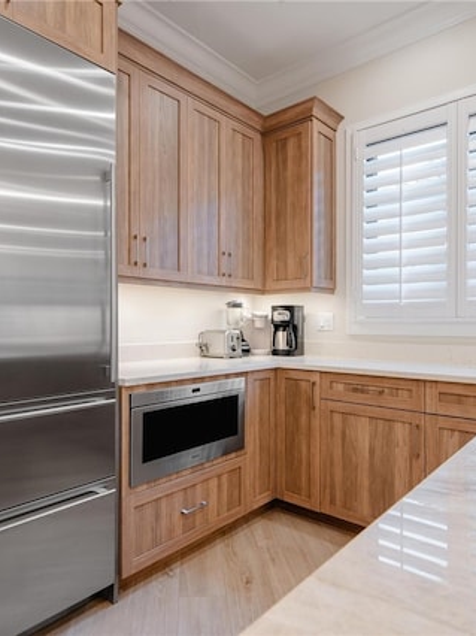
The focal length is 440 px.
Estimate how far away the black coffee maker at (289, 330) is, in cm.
308.6
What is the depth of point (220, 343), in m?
2.934
